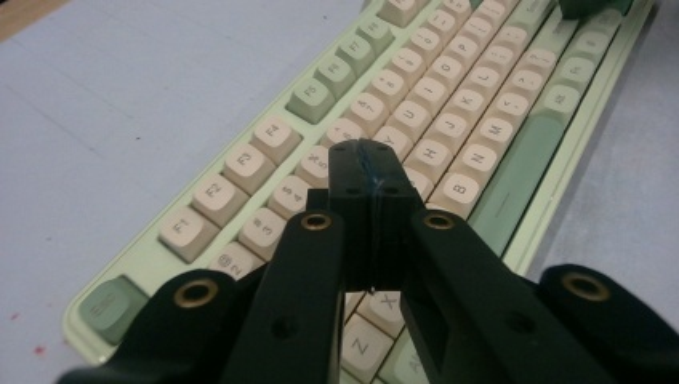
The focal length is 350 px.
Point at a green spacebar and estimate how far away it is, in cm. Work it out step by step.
Pixel: (508, 194)
Endpoints: (497, 171), (532, 190)
Size in pixels = √((532 − 497)² + (190 − 171)²) = 40 px
Physical size ≈ 1.6 cm
Distance = focal length × physical size ÷ size in pixels = 350 × 1.6 ÷ 40 = 14.0 cm
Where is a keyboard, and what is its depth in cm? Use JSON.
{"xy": [470, 82], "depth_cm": 17.7}
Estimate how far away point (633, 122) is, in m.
0.193
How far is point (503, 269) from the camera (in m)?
0.064
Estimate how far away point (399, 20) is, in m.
0.200
